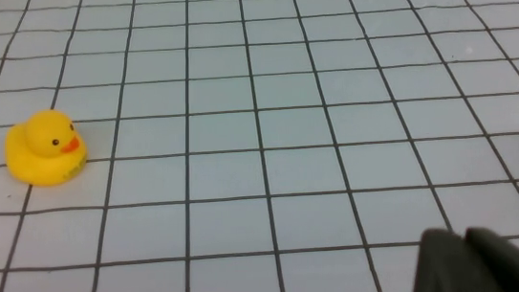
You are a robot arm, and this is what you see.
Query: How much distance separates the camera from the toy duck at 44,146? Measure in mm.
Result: 292 mm
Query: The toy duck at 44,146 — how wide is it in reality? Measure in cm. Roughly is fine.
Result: 4 cm
